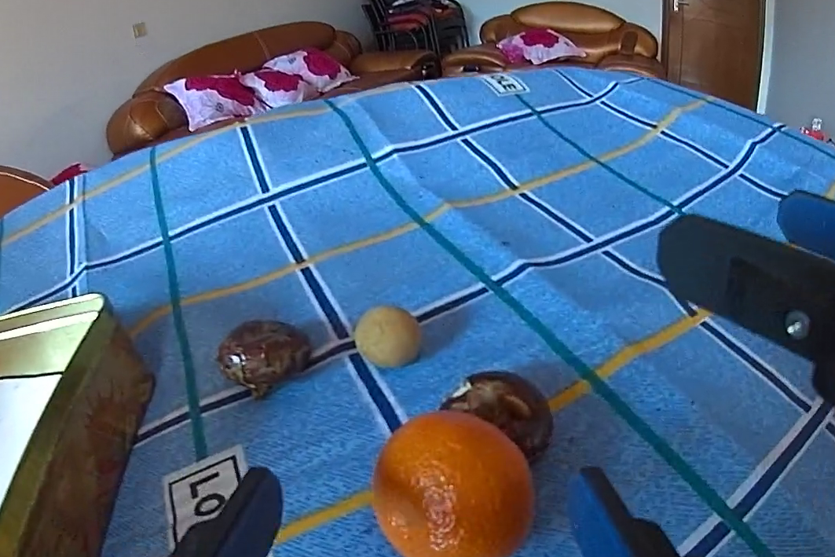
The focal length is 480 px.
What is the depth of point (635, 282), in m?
0.231
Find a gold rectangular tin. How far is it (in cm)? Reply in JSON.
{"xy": [68, 442], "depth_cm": 14.1}
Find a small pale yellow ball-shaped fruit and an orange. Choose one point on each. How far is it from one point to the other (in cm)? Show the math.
Small pale yellow ball-shaped fruit: pixel (388, 336), depth ≈ 19.3 cm
Orange: pixel (453, 493), depth ≈ 11.6 cm
Offset across the image ≈ 4.6 cm
Depth offset = 19.3 − 11.6 = 7.7 cm
Distance = √(offset across the image² + depth offset²) = √(4.6² + 7.7²) = 9.0 cm
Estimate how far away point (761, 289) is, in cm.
7.2
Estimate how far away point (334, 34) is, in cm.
289.8
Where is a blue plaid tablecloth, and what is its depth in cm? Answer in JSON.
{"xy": [595, 191], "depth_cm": 30.4}
